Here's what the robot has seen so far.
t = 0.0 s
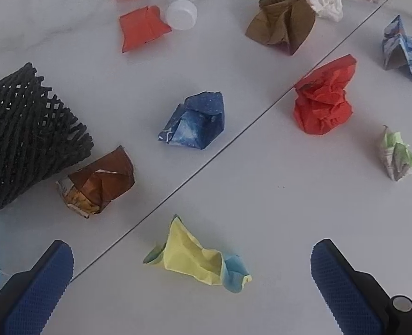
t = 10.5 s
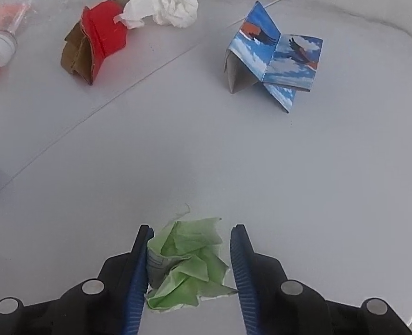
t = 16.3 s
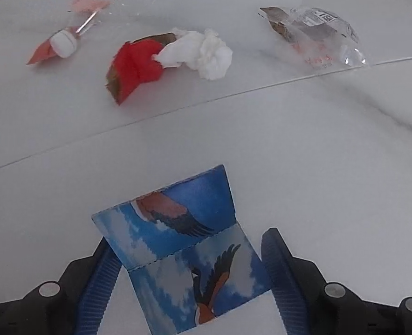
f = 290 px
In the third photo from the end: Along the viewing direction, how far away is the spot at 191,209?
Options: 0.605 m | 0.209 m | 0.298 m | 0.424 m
0.209 m
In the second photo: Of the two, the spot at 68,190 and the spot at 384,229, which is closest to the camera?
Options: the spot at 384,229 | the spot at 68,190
the spot at 384,229
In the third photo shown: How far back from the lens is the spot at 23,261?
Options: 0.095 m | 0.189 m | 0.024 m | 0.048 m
0.189 m
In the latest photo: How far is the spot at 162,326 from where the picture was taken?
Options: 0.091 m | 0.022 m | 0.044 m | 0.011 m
0.091 m
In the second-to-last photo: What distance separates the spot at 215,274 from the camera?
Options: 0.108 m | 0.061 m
0.108 m
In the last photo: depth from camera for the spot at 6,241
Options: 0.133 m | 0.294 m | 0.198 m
0.198 m
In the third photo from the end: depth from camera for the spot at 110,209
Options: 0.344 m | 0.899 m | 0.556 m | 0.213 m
0.213 m
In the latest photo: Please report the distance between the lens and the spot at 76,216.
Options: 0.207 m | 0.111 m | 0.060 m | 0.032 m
0.207 m
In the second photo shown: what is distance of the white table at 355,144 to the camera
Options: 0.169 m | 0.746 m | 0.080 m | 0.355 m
0.169 m
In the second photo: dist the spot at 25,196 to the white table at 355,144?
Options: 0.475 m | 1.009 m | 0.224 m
0.224 m
